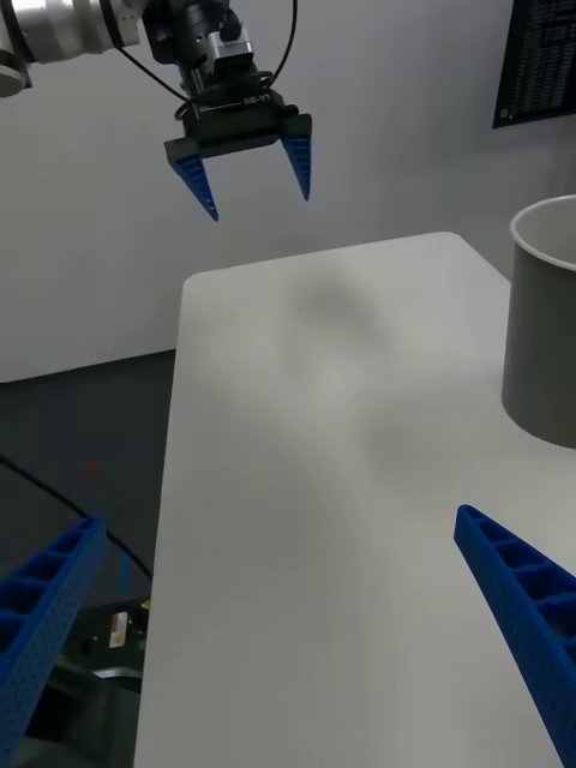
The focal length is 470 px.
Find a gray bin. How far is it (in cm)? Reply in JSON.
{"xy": [545, 324], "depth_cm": 47.0}
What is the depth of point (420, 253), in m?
0.97
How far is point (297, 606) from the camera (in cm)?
44.0
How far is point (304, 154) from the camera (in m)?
0.55
